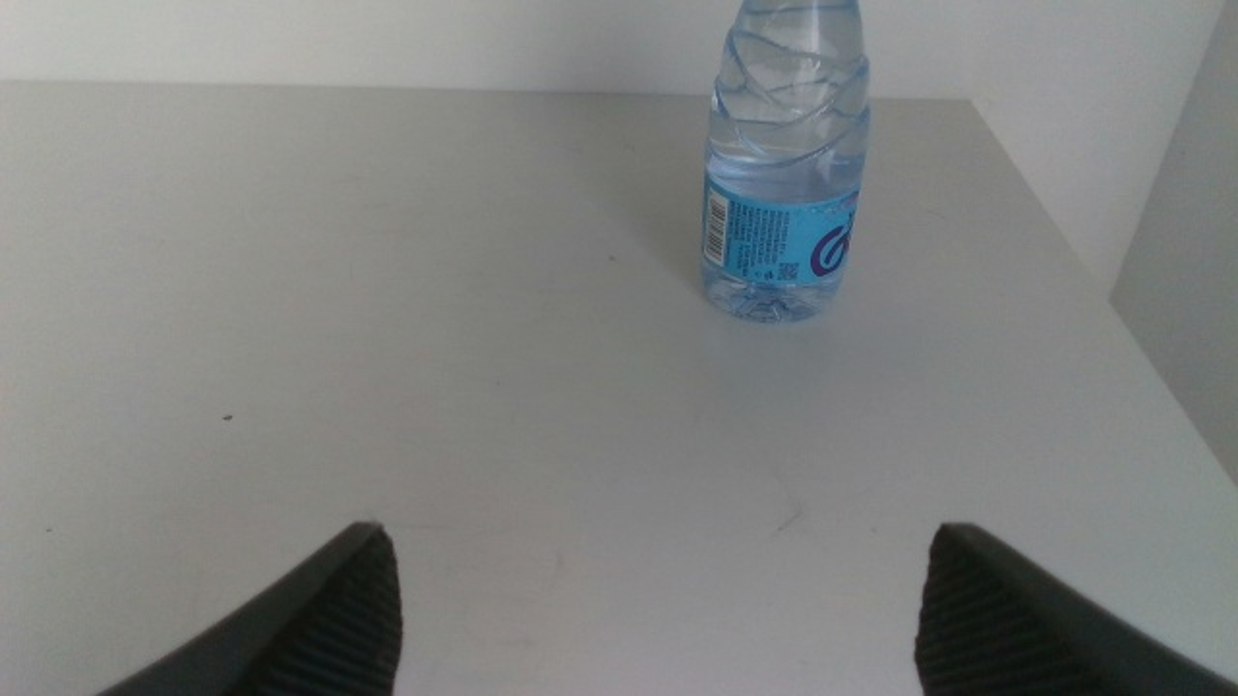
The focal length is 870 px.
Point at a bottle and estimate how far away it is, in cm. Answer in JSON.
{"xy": [788, 116], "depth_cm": 33.2}
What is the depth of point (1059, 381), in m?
0.362
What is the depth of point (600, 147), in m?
0.548
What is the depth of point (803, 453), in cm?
33.0
